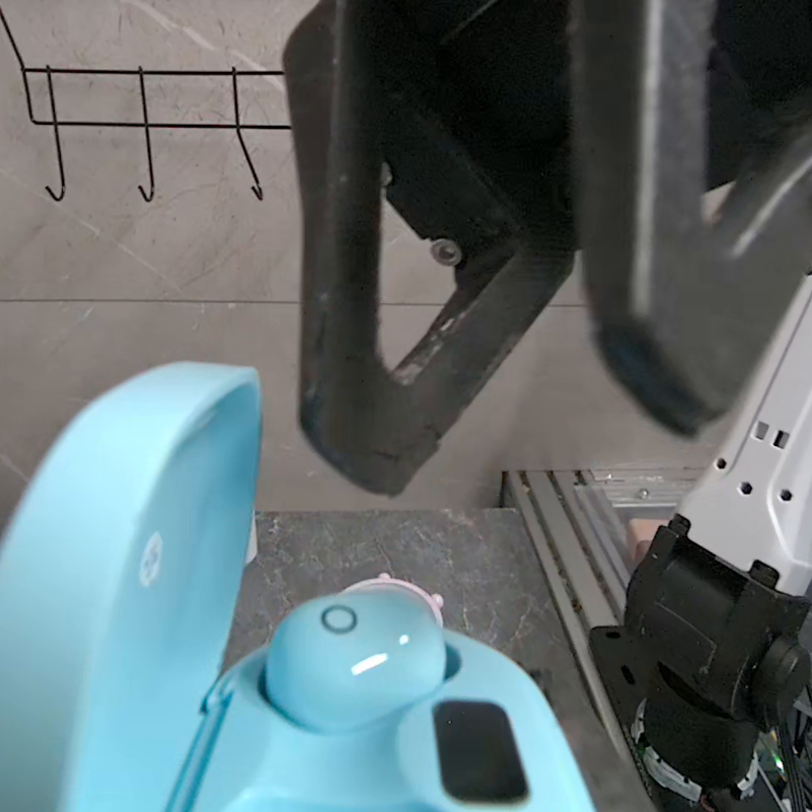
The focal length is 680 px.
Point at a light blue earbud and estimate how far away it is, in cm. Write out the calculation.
Position in the image: (356, 682)
Edges: (266, 677), (443, 642)
Size in pixels = sqrt((443 - 266)**2 + (677 - 642)**2) = 180 px
Actual size ~ 2.1 cm
Depth = focal length * actual size / size in pixels = 680 * 2.1 / 180 = 7.9 cm
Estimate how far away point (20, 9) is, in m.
0.56
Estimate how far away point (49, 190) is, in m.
0.61
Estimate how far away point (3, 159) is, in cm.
59.6
